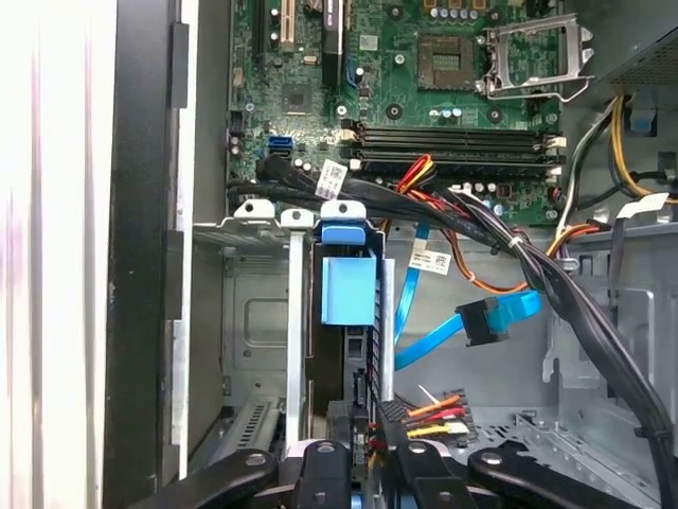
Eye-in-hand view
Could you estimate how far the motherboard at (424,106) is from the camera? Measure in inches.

The motherboard at (424,106) sits about 12.0 in away.

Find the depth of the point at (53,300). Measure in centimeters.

It's 31.1 cm away.

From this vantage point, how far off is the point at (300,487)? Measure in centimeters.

It's about 9.1 cm away.

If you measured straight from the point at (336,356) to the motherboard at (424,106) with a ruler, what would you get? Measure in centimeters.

Approximately 21.5 cm.

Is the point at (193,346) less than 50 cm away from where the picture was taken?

Yes.

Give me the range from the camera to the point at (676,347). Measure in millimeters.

The depth is 194 mm.

